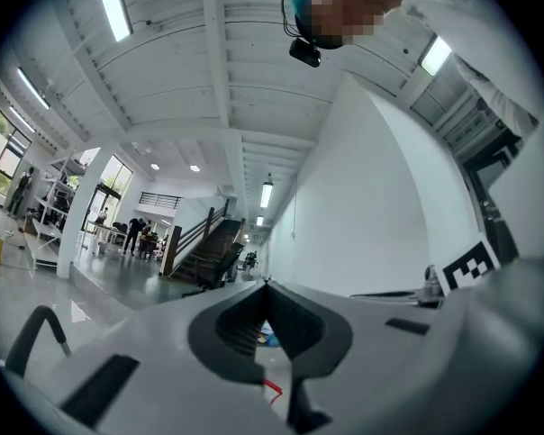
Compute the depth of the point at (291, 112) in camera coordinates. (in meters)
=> 1.45 m
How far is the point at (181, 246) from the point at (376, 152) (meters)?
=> 4.19 m
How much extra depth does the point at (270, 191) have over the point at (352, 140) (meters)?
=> 1.90 m
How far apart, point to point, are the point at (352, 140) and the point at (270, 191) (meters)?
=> 2.01 m
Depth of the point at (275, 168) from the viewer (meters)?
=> 2.60 m
